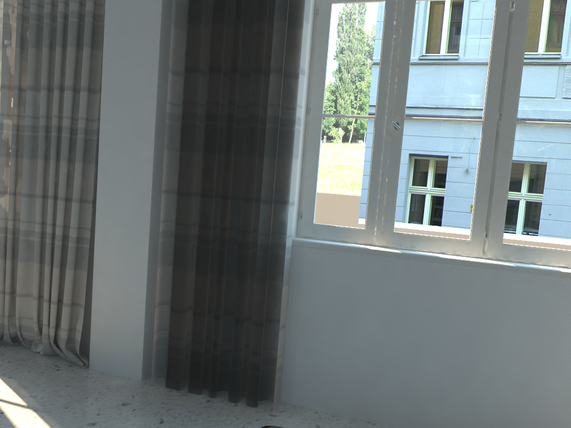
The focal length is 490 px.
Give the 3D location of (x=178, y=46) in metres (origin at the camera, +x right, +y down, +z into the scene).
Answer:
(-0.61, -0.98, 2.79)

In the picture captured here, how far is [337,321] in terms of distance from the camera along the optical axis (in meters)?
2.64

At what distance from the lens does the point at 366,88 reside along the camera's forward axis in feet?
8.61

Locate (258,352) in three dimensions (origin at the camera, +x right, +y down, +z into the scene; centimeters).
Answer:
(-14, 71, 265)

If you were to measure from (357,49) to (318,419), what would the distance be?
1.97 metres

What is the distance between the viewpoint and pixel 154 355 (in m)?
2.87

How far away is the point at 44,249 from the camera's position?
3.14 meters

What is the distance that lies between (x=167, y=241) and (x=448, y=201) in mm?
1579

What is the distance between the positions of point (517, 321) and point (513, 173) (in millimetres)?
715

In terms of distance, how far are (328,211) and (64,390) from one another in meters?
1.75

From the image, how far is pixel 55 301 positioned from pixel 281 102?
1844 millimetres

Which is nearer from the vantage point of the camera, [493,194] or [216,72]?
[493,194]

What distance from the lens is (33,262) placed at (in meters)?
3.18

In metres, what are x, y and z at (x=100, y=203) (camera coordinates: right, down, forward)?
(-1.09, -0.10, 2.92)

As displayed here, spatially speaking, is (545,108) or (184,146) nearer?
(545,108)

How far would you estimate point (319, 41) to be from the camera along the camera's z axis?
8.80 feet

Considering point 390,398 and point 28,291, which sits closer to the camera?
point 390,398

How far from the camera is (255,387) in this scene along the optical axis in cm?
266

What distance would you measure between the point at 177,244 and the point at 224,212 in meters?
0.35

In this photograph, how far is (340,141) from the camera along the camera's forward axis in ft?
8.80

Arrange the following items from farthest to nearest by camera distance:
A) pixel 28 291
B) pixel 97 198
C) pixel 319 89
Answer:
1. pixel 28 291
2. pixel 97 198
3. pixel 319 89

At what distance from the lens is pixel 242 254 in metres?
2.64

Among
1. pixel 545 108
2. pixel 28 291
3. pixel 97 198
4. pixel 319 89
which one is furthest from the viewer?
pixel 28 291
